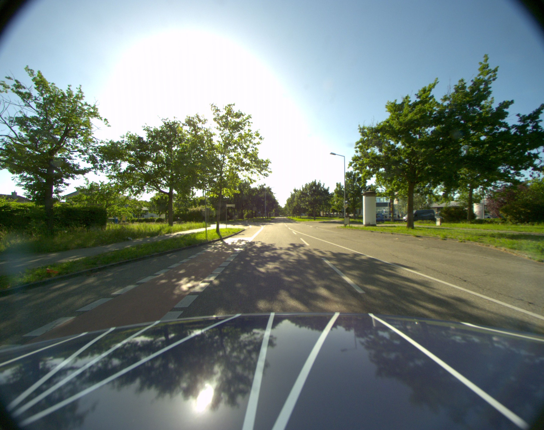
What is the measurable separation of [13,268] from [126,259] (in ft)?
10.6

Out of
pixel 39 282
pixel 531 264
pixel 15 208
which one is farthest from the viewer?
pixel 15 208

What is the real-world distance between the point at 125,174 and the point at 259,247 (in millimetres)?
19221

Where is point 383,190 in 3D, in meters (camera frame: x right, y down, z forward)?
(18.43, -4.39, 31.85)

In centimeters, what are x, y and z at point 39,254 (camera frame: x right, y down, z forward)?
(-1027, 165, 839)

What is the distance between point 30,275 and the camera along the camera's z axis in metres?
5.46

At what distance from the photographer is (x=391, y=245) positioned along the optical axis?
10671 millimetres

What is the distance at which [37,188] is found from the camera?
957 centimetres

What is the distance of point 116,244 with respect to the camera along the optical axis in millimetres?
11227

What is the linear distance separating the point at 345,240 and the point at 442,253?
16.5 feet

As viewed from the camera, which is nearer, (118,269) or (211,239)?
(118,269)

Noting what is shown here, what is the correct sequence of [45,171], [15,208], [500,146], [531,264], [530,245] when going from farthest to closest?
[500,146]
[15,208]
[45,171]
[530,245]
[531,264]

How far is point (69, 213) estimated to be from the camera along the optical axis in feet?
44.7

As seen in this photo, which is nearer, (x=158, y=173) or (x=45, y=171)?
(x=45, y=171)

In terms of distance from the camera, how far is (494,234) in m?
12.5

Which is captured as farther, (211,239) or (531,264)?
(211,239)

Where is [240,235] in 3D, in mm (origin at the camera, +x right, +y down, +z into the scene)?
(-2948, 1606, 17144)

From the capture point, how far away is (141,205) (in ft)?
169

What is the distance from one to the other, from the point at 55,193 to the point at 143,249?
6190 millimetres

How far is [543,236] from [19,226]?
31110 mm

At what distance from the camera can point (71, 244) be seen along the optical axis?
984cm

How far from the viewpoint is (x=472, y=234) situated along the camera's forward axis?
12593 millimetres

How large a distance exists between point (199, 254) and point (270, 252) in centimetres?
328
